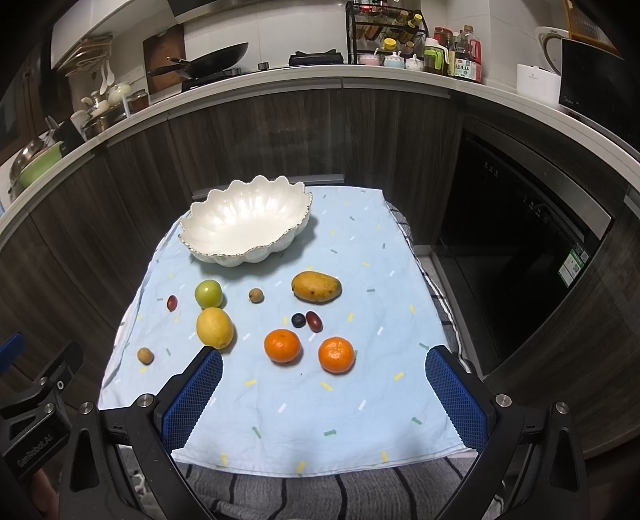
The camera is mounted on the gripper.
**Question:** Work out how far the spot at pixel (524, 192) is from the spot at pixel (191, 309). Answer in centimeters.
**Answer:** 74.4 cm

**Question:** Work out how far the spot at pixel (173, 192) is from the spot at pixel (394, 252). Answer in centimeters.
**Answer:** 86.2 cm

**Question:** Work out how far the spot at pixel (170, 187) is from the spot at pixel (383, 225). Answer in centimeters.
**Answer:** 81.9 cm

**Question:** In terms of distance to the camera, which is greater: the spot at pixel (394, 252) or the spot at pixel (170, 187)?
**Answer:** the spot at pixel (170, 187)

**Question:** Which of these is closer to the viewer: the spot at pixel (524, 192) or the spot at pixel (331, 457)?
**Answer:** the spot at pixel (331, 457)

